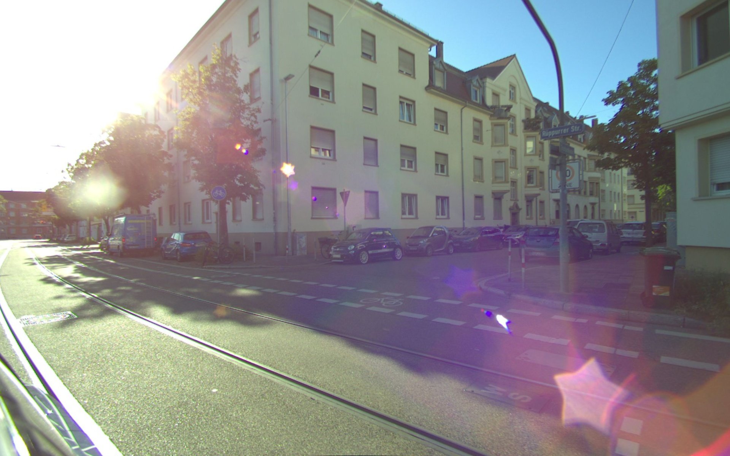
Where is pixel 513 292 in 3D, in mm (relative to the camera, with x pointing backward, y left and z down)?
(-7587, -3086, 1286)

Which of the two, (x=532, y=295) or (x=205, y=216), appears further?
(x=205, y=216)

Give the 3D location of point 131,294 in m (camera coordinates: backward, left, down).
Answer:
(-9.33, 5.60, 1.62)

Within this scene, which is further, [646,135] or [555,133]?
[646,135]

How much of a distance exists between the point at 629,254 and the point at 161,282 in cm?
1974

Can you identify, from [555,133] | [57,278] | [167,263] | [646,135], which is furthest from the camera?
[167,263]

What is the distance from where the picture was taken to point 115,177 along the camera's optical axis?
84.0ft

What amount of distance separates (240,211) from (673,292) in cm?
2053

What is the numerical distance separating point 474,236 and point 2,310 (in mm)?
19871

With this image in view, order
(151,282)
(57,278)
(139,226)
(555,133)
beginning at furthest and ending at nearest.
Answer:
1. (139,226)
2. (57,278)
3. (151,282)
4. (555,133)

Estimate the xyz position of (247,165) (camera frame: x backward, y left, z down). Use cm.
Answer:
(-1641, 485, -257)

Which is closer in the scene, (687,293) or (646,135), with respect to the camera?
(687,293)

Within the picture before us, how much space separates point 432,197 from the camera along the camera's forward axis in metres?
27.5

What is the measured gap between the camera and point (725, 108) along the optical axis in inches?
350

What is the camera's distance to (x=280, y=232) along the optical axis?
62.1 feet

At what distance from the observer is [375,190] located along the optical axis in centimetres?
2345

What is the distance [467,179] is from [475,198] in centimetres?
198

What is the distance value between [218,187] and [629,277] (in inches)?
580

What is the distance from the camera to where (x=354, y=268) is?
14088 mm

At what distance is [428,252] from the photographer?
18.9 meters

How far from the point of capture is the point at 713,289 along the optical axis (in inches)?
234

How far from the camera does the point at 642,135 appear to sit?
52.4 ft

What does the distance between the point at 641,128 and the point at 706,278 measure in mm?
12485
